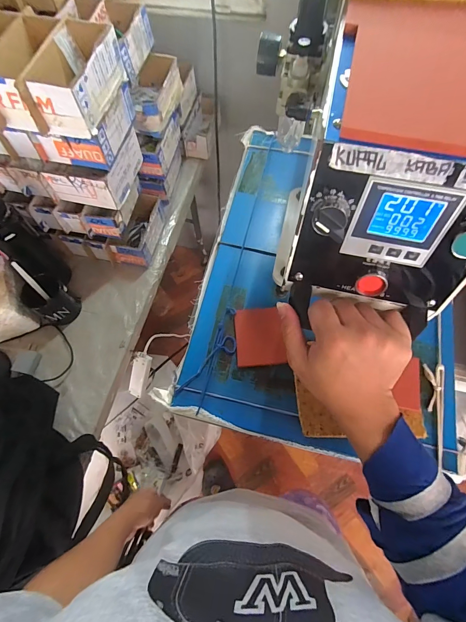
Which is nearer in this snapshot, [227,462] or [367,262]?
[367,262]

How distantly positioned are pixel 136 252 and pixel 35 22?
411 millimetres

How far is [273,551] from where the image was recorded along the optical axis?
29.4 centimetres

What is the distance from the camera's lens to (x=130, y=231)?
81.8cm

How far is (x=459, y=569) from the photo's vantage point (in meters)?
0.25

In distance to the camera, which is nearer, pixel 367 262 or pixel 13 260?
pixel 367 262

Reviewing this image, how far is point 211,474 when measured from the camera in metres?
1.23

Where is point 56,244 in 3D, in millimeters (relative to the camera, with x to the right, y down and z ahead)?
(-426, -161, 766)

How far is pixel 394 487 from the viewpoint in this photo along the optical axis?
0.28 meters

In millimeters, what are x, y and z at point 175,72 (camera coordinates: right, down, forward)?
(-129, -535, 711)

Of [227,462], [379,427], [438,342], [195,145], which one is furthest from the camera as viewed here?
[227,462]

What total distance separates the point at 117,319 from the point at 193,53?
74.5cm

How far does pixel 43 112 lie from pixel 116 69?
0.461 feet

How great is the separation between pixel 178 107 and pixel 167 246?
344mm

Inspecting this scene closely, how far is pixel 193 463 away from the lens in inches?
32.19

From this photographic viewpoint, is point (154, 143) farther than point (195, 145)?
No

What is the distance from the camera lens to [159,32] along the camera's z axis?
80.8 cm

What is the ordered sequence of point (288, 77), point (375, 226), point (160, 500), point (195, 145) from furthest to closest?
point (195, 145) > point (160, 500) > point (288, 77) > point (375, 226)

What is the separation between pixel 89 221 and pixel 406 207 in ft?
2.04

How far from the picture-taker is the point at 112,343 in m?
0.70

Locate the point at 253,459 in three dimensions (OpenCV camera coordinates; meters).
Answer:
(0.084, 0.614, 1.316)

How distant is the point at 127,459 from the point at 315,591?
34.56 inches

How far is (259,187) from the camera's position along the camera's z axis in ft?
2.06
